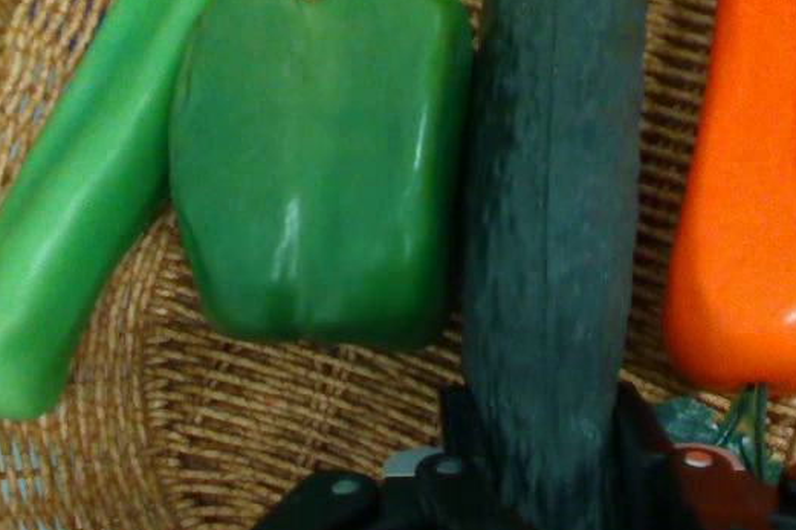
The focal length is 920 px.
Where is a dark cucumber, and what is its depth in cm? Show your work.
Location: (552, 161)
Edges: (466, 266), (631, 272)
Size in pixels = sqrt((631 - 466)^2 + (272 - 266)^2) = 165 px
Real size: about 3.2 cm
Depth = focal length * real size / size in pixels = 920 * 3.2 / 165 = 17.8 cm
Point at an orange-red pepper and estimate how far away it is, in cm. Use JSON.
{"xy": [760, 295], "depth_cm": 19.4}
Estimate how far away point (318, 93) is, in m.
0.19
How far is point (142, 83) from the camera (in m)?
0.21
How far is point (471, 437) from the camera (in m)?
0.17
